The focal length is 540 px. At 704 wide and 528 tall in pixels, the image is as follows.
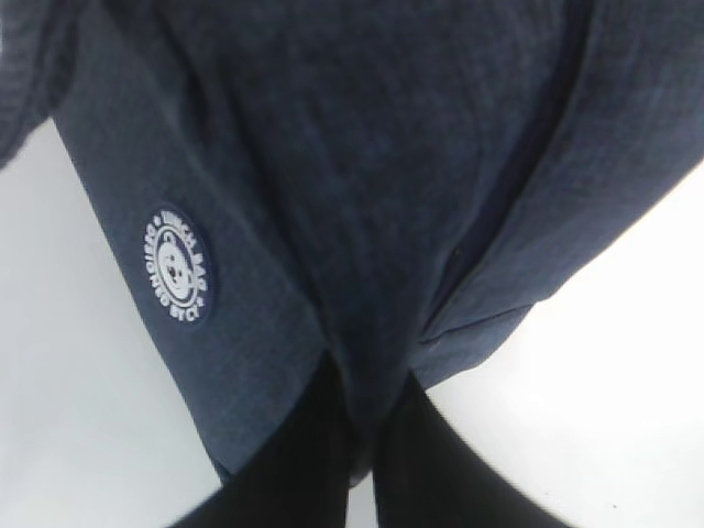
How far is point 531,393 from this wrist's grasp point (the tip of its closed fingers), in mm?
157

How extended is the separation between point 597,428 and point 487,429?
2.26 inches

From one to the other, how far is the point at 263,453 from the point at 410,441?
0.022 metres

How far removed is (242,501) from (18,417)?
0.127 meters

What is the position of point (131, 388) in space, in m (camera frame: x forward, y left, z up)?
(0.168, 0.068, -0.044)

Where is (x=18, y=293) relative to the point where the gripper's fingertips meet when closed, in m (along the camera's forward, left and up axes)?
(0.049, 0.106, 0.021)

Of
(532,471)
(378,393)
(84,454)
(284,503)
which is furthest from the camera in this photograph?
(532,471)

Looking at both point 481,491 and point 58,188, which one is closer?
point 481,491

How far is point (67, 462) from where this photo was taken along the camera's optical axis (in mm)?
159

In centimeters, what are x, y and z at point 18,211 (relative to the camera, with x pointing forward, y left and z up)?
(17.6, 10.7, 1.1)

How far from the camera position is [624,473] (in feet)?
0.833

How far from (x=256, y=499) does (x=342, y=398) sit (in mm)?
30

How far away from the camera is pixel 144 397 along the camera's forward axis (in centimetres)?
16.8

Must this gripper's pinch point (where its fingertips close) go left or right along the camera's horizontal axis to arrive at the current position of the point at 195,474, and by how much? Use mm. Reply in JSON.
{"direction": "left", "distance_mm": 50}

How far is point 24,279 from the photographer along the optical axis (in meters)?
0.170

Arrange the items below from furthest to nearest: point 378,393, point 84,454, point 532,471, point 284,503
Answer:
point 532,471 > point 84,454 > point 378,393 > point 284,503

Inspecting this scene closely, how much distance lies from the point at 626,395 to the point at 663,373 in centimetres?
2.8

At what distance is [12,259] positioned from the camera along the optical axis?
171 millimetres

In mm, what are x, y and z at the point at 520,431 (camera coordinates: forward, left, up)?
(245, -76, -84)

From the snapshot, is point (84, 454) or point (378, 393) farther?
point (84, 454)

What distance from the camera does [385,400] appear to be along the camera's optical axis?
0.093 m

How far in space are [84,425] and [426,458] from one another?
0.416 feet

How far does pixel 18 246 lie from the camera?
0.567 feet

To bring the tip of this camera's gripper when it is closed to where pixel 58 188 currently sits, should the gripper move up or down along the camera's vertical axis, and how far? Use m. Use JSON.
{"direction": "up", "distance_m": 0.054}

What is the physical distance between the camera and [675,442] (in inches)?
10.52

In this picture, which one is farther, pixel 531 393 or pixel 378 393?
pixel 531 393

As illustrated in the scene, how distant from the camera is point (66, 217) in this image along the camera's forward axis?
179 millimetres
